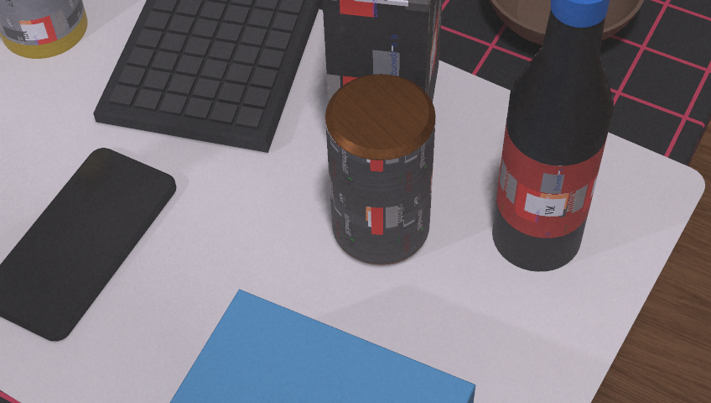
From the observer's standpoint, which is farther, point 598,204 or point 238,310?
point 598,204

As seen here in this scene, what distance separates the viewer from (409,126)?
0.70 metres

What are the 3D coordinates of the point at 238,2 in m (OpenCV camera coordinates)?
(-0.089, -0.152, 0.910)

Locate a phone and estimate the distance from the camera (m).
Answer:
(80, 242), 0.795 m

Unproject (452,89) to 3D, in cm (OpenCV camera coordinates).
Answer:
(7.1, -8.3, 87.8)

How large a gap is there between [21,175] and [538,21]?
1.314 feet

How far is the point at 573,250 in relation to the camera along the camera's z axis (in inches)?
30.66

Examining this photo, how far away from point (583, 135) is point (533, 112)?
0.03 metres

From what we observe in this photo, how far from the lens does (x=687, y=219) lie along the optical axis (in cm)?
80.6

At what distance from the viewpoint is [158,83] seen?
0.86m

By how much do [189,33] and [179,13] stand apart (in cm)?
2.2

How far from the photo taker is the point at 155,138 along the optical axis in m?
0.86

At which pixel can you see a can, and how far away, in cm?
(381, 167), 69.9 cm

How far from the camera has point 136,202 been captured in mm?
813

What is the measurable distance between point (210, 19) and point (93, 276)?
0.23 metres

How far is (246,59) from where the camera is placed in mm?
876

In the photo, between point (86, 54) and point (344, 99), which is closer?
point (344, 99)

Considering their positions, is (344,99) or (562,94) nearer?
(562,94)

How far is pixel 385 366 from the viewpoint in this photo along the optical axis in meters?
0.67
